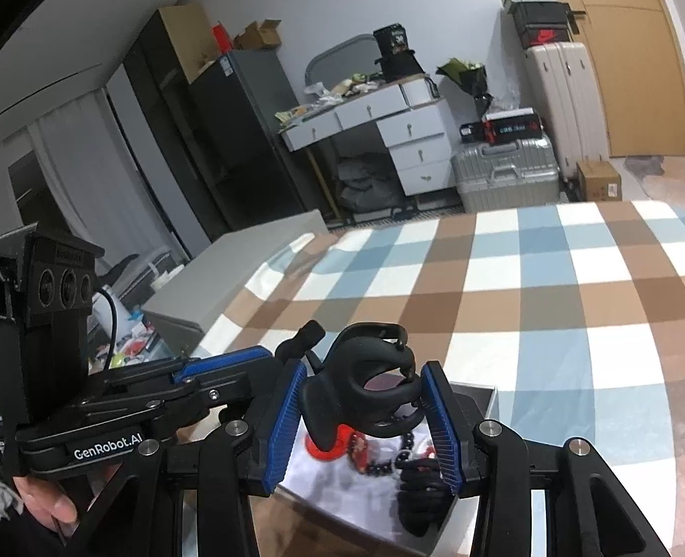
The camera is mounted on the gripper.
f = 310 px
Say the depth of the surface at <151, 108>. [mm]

2100 millimetres from the camera.

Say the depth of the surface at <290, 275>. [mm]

530 millimetres from the camera.

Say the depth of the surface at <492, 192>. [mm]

1184 millimetres from the camera.

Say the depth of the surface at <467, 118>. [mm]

1581 millimetres from the camera.

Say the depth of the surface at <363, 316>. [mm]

354 millimetres from the camera.

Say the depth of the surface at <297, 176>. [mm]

1958 millimetres from the camera.

